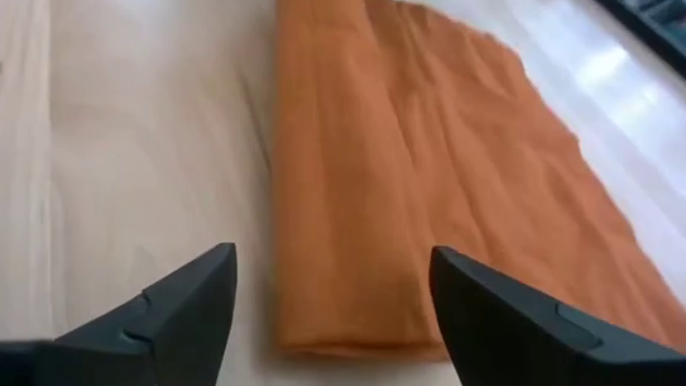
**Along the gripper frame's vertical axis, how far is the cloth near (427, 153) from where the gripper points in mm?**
4 up

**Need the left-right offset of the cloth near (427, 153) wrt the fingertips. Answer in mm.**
49 to the right

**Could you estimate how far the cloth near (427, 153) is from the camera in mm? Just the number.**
191

